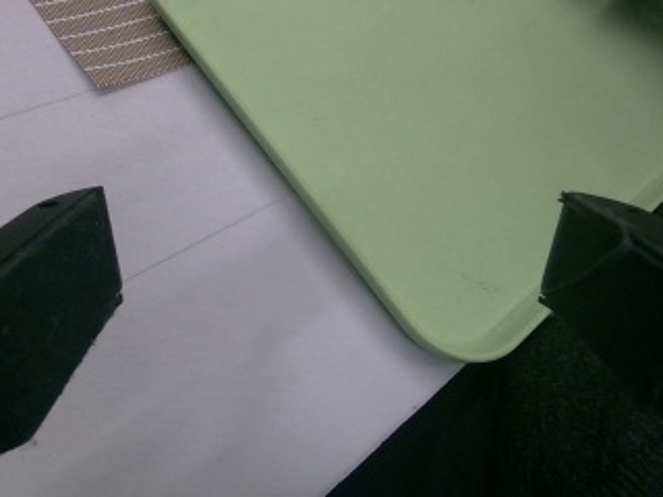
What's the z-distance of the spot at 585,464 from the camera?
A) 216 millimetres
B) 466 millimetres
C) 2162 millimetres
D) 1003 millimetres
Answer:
A
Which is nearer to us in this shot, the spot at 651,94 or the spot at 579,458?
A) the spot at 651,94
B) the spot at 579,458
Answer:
B
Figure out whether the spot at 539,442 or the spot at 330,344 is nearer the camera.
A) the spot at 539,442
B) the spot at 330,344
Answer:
B
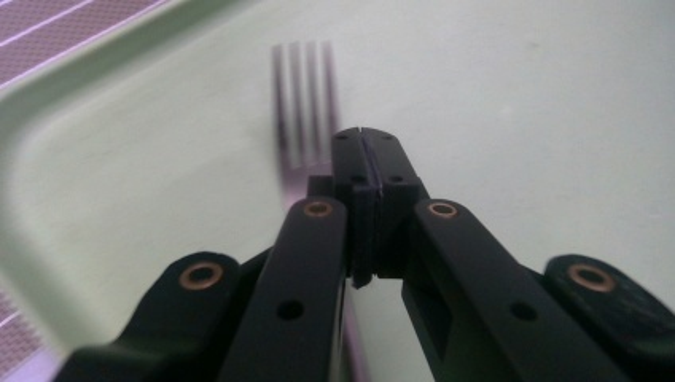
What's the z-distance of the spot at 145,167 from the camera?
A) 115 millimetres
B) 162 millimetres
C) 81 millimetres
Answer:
A
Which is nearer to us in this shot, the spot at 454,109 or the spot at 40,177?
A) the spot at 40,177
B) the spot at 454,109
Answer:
A
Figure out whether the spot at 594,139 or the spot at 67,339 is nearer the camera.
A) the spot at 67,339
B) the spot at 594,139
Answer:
A
